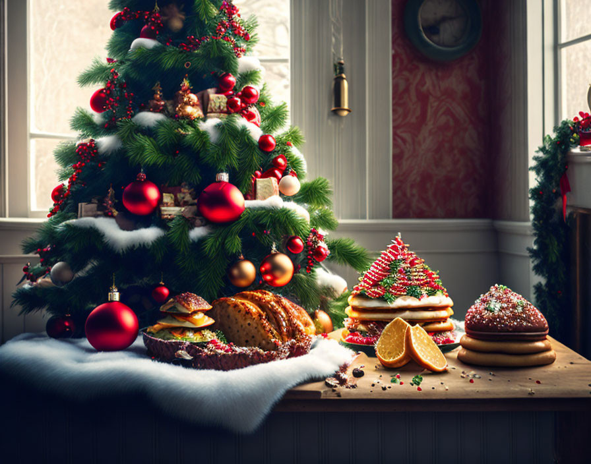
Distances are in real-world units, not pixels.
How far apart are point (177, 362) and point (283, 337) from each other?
0.34m

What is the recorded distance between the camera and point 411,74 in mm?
2900

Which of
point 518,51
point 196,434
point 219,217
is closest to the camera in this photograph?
point 196,434

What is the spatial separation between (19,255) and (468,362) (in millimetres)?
2359

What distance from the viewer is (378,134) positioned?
289 centimetres

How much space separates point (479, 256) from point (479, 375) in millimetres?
1658

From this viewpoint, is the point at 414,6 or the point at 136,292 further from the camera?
the point at 414,6

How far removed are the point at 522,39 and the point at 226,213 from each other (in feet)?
6.28

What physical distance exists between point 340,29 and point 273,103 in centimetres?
80

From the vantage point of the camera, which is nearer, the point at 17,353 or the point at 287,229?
the point at 17,353

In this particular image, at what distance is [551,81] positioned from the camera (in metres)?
2.56

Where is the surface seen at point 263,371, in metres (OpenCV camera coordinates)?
(-0.09, 0.39, 1.33)

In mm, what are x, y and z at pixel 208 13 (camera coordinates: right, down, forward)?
(-368, -929, 2045)

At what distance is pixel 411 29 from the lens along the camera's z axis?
2.83 meters

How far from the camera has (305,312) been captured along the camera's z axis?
174 centimetres

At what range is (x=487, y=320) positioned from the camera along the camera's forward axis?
56.9 inches

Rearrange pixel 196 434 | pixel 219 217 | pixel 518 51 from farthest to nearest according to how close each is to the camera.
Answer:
pixel 518 51
pixel 219 217
pixel 196 434

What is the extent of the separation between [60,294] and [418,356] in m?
1.42

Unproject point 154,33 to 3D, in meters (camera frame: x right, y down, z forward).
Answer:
(-0.61, -0.86, 2.09)

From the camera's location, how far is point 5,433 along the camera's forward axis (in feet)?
4.64

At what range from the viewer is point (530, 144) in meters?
2.55

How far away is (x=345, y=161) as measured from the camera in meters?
2.89
